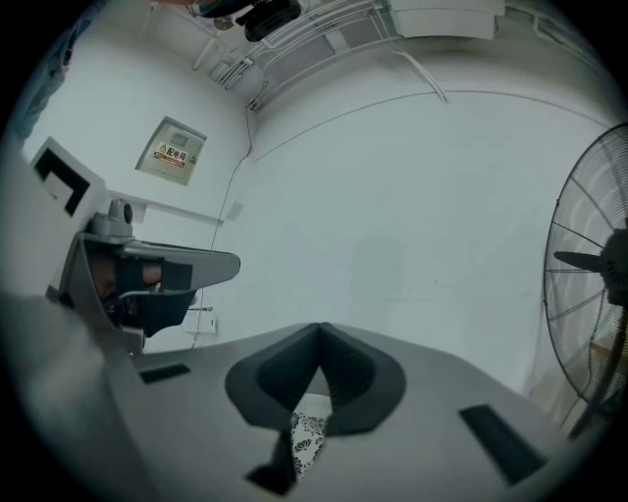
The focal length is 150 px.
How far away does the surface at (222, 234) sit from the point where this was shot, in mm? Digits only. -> 1248
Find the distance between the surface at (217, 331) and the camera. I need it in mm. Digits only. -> 1145
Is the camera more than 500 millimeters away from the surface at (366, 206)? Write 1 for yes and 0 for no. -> 1
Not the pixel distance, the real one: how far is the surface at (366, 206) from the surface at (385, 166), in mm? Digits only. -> 240
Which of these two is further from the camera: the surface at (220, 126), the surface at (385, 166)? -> surface at (220, 126)
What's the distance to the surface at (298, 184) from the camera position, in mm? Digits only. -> 944
